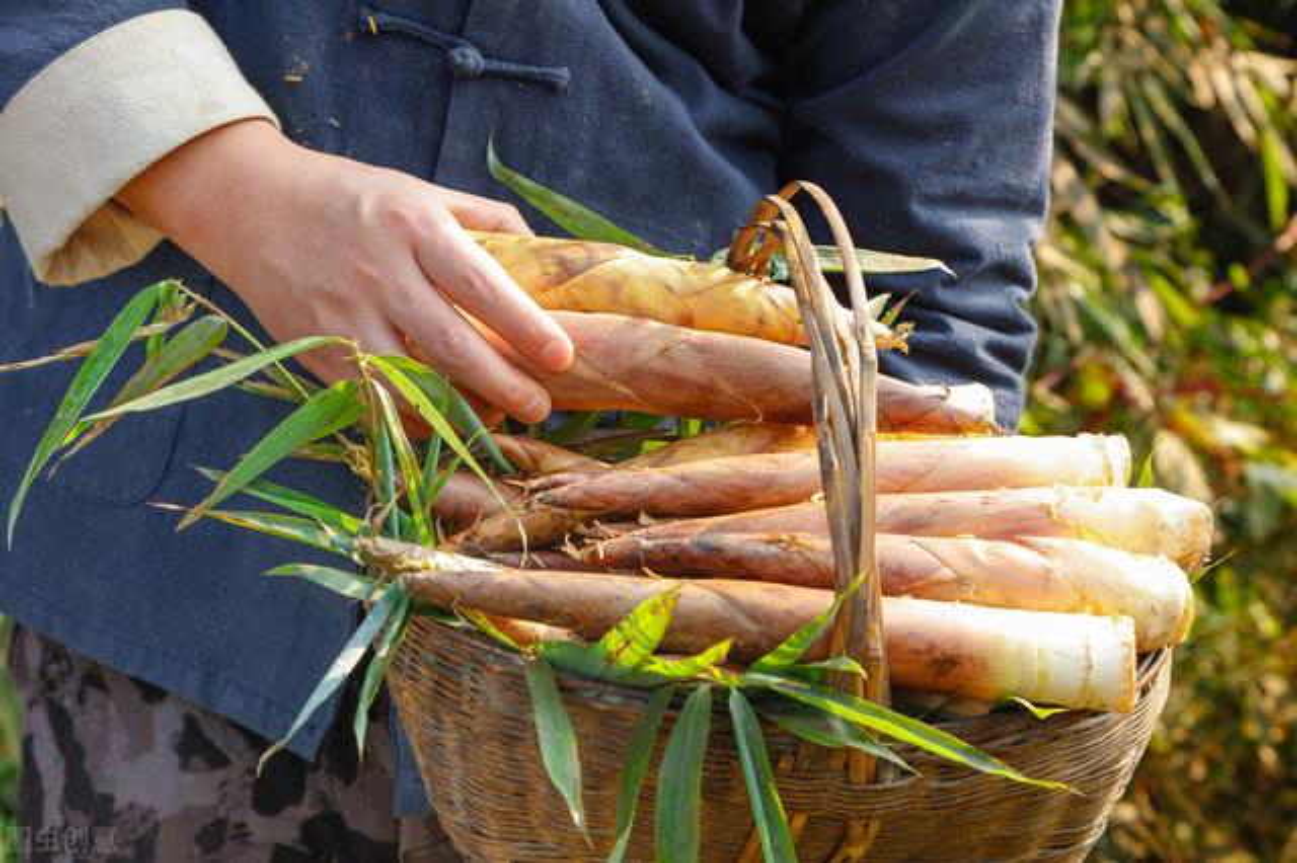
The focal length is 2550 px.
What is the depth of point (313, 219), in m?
1.131
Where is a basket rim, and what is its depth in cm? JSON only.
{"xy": [641, 695], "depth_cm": 99.8}
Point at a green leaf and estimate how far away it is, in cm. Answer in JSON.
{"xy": [894, 728], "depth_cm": 96.7}
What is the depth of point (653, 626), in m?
0.991
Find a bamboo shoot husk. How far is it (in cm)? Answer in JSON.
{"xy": [779, 612], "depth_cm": 102.2}
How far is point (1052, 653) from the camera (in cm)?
101.7
